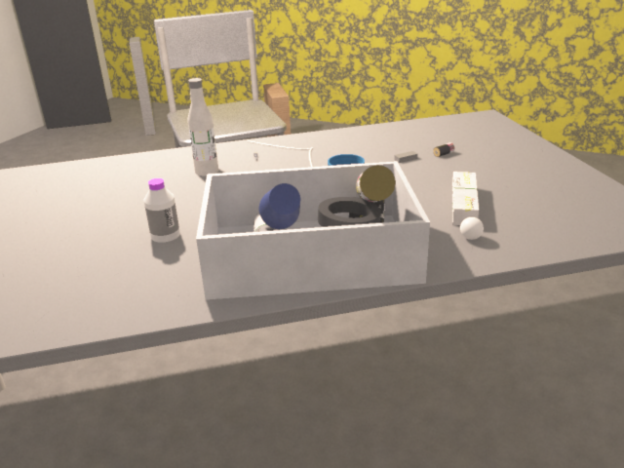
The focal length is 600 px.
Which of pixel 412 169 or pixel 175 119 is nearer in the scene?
pixel 412 169

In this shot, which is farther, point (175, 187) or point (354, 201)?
point (175, 187)

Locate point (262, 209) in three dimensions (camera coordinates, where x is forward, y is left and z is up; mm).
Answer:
(1078, 89, 45)

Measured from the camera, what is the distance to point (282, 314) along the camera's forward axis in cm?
98.4

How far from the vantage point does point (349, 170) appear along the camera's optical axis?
1192 millimetres

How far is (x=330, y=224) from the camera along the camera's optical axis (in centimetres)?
102.0

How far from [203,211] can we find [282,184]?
0.484ft

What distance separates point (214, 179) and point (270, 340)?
89.8 cm

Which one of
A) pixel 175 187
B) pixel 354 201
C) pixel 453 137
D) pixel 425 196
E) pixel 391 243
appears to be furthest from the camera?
pixel 453 137

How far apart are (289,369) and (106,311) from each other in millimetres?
924

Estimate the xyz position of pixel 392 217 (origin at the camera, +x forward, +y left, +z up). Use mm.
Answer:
(1240, -167, 33)

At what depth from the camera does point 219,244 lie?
96.2 cm

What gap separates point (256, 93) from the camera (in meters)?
2.702

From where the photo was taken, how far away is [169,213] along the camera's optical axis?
116.8cm

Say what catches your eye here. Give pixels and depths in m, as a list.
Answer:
- cup [280, 207]: 1.014 m
- bottle [161, 212]: 1.159 m
- box [464, 197]: 1.232 m

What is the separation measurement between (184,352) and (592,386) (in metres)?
1.228

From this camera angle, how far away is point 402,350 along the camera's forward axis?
1887mm

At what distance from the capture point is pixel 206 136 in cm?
142.7
